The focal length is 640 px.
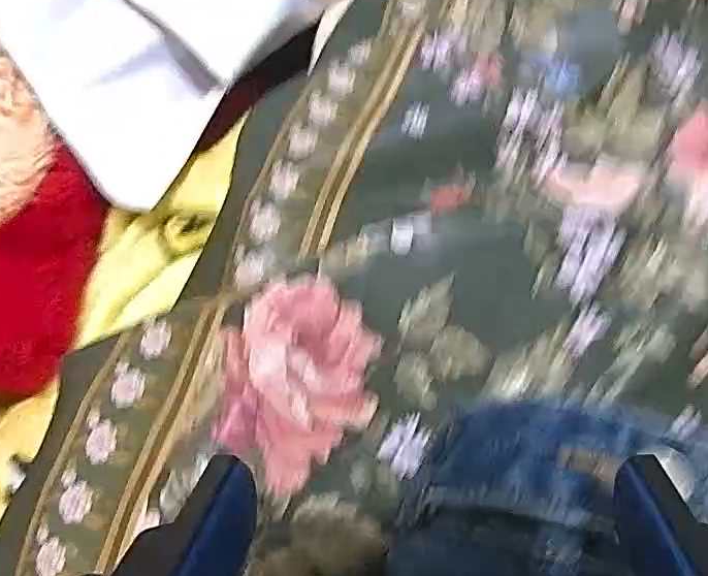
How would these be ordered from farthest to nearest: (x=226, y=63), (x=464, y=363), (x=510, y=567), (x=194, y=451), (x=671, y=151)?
1. (x=226, y=63)
2. (x=671, y=151)
3. (x=464, y=363)
4. (x=194, y=451)
5. (x=510, y=567)

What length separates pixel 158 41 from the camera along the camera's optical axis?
0.289 meters

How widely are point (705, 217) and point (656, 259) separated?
0.027m

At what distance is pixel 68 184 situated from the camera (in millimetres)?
263

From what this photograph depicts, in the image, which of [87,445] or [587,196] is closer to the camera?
[87,445]

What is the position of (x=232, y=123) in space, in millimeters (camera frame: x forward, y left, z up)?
(291, 59, 78)

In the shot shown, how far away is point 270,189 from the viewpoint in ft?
0.766

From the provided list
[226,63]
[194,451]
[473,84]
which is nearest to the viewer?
[194,451]

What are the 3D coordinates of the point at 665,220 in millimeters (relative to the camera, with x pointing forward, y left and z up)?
(198, -106, 24)

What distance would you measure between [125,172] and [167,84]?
0.166 ft

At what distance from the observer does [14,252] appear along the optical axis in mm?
252

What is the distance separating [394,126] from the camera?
0.242m

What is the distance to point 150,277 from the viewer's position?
0.872 ft

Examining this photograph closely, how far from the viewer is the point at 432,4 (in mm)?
278

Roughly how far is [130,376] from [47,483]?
0.042m

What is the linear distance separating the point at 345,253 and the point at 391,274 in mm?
15

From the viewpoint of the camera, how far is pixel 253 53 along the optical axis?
28.7 centimetres

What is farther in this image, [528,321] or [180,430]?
[528,321]

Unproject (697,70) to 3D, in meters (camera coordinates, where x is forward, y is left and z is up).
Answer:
(0.265, -0.165, 0.109)

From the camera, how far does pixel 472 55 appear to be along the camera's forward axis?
259 millimetres

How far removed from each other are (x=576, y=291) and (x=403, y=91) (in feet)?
0.371

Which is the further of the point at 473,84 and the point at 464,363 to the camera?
the point at 473,84

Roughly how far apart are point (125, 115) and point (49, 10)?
0.071 meters
